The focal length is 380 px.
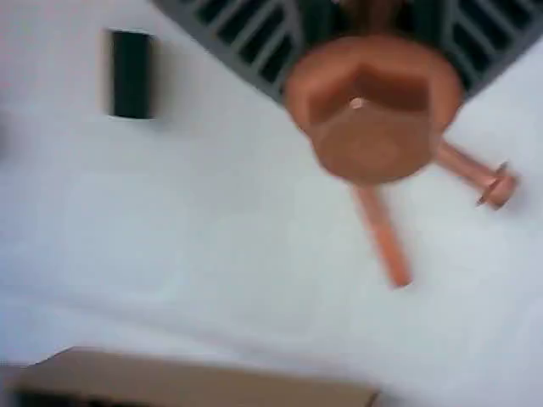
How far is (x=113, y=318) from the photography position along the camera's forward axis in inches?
20.32

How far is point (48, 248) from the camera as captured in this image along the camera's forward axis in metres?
0.505

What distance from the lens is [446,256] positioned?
46.8 centimetres

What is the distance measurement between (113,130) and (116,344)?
28.5 cm

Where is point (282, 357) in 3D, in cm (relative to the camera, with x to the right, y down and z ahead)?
(2.6, 20.9, 51.0)

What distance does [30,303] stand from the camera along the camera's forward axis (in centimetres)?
51.9

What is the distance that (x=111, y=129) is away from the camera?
1.575ft

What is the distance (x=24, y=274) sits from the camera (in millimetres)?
513

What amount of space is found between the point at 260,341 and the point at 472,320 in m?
0.267

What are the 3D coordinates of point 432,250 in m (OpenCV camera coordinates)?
(0.206, 0.063, 0.469)

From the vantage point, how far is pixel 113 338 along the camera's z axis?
521mm

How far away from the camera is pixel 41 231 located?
0.501 m

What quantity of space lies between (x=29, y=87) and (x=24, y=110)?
0.095 ft

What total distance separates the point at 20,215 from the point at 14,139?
0.097 meters

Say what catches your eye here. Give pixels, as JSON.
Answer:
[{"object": "copper bolt", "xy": [373, 109]}]
